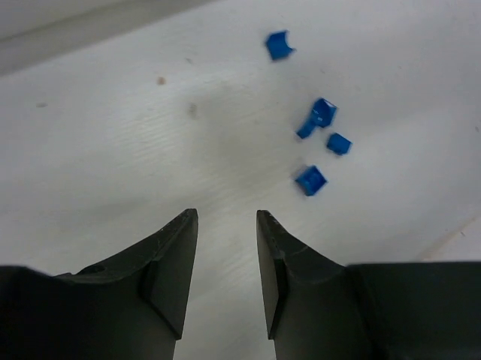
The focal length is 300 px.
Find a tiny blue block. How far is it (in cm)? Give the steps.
Pixel: (311, 180)
Endpoints: (303, 172), (319, 190)
Span in the image = √((319 - 303)² + (190 - 172)²) = 24 px
Physical span ≈ 1.7 cm
Distance from the camera = focal length · physical span / span in the image = 300 · 1.7 / 24 = 21.2 cm
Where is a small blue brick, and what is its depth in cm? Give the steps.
Pixel: (276, 43)
Endpoints: (274, 33), (284, 58)
Span in the image = √((284 - 274)² + (58 - 33)²) = 27 px
Physical span ≈ 1.9 cm
Distance from the camera = focal length · physical span / span in the image = 300 · 1.9 / 27 = 21.1 cm
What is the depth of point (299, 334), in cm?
6.4
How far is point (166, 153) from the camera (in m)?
0.187
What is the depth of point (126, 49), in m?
0.186
